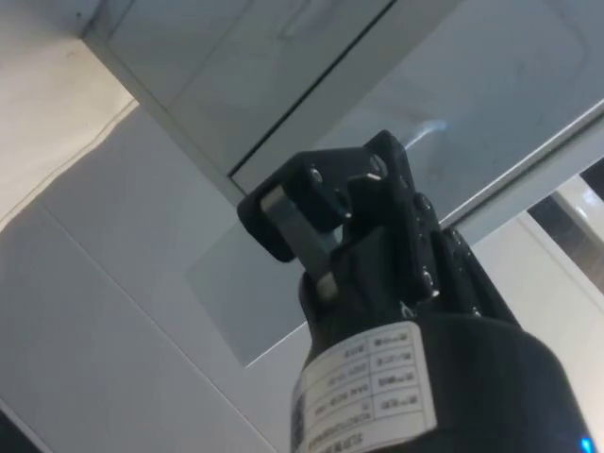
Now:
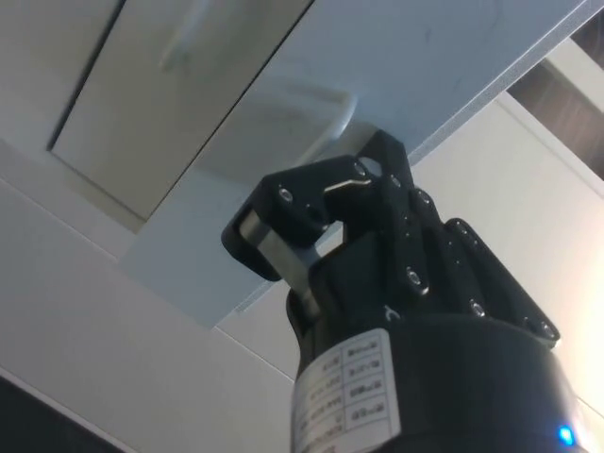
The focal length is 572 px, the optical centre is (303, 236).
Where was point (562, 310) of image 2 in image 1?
hidden
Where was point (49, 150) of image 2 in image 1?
[230, 175]
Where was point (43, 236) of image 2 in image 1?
[105, 303]
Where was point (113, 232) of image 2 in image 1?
[170, 309]
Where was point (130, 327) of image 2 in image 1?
[163, 406]
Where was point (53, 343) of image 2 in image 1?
[86, 410]
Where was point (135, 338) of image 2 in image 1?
[165, 418]
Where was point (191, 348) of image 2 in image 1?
[217, 438]
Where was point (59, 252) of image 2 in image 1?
[116, 320]
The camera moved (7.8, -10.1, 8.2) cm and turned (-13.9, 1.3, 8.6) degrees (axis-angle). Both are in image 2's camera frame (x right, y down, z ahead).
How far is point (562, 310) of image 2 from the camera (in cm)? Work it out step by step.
In image 1: hidden, so can't triangulate
Depth by eye ~ 135.7 cm
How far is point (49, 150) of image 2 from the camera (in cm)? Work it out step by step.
In image 1: (230, 175)
Lens distortion: small
With the camera's turn undone = (230, 175) rotated by (13.9, -1.3, -8.6) degrees = (193, 42)
Shift in x = 193 - 49 = 144 px
Pixels from centre = 193 - 303 = -110 px
Depth = (focal length * move right - pixels from centre * move ahead) / shift = (572 * 7.8 - (-110) * 8.2) / 144 = (4461.6 - (-902)) / 144 = 5363.6 / 144 = 37.2 cm
